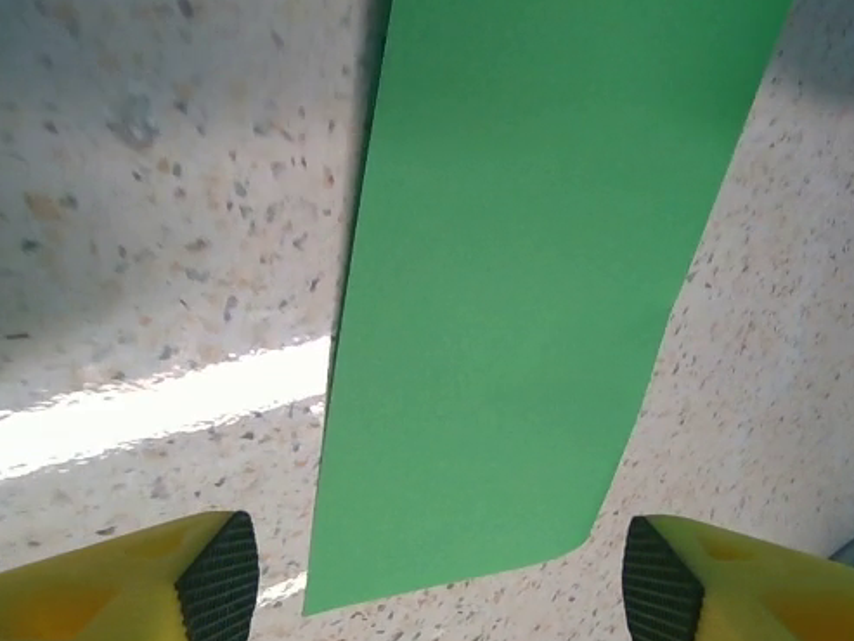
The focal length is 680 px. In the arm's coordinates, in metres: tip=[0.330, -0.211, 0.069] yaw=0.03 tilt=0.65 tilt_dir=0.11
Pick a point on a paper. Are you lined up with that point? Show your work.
Paper: pixel (551, 213)
Going straight down, the gripper lands at: (266, 374)
Error right in the image ≈ 0.076 m
Error up in the image ≈ 0.021 m
Image right, in the arm's axes = (cos(yaw), sin(yaw)) = (cos(0.03), sin(0.03)) = (1.000, 0.030)
Image up, in the arm's axes = (-sin(yaw), cos(yaw)) = (-0.030, 1.000)
Move = error right × image right + error up × image up = 0.076 × (1.000, 0.030) + 0.021 × (-0.030, 1.000) = (0.075, 0.023) m
New position = tip + move = (0.330, -0.211) + (0.075, 0.023) = (0.405, -0.188) m
Length of the move = √(0.075² + 0.023²) = 0.078 m
Lined up (within 0.02 m)? 0.078 ≥ 0.02, so no
